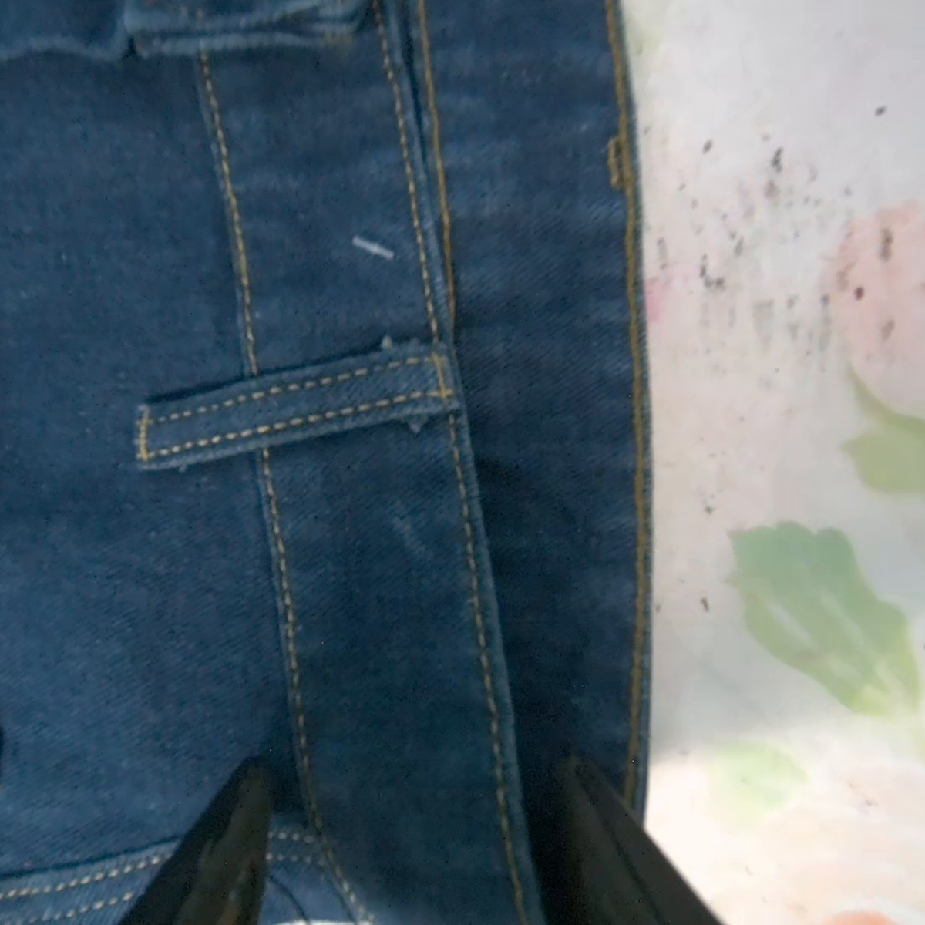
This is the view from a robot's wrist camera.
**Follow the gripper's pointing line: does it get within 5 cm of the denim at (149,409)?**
Nope

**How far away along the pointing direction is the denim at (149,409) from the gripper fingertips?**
3.1 cm

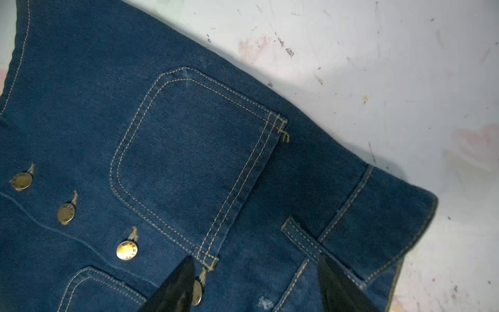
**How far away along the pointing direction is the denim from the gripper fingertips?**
9.2 cm

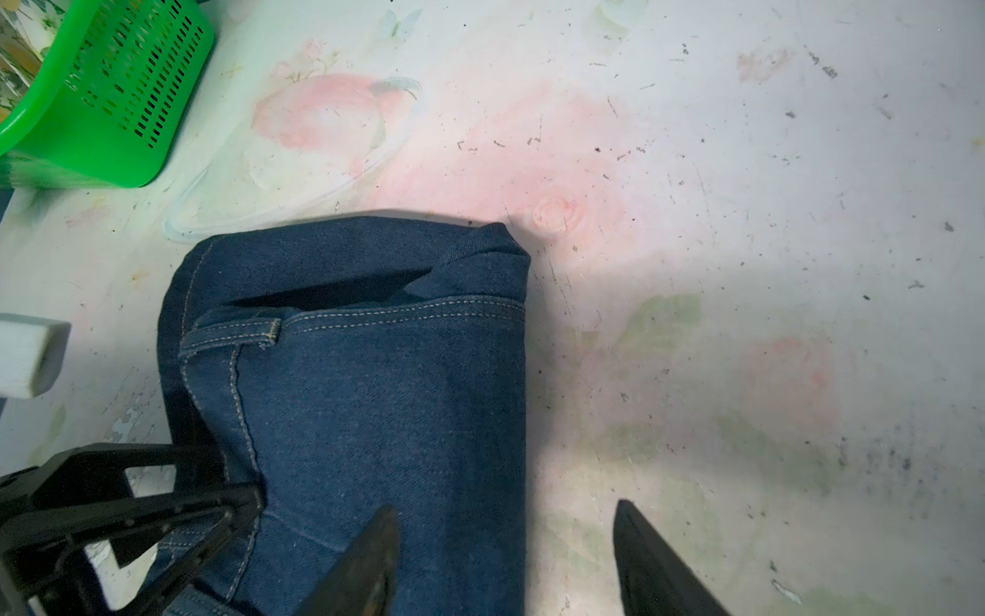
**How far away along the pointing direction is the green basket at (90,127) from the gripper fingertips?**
26.5 cm

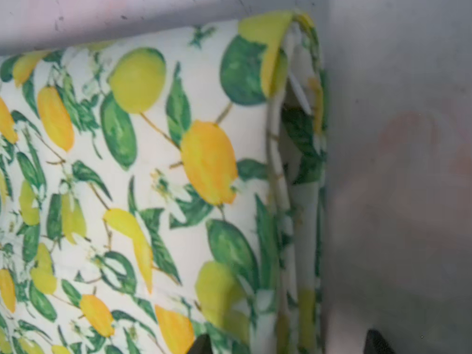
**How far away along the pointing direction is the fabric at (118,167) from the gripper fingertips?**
3.5 cm

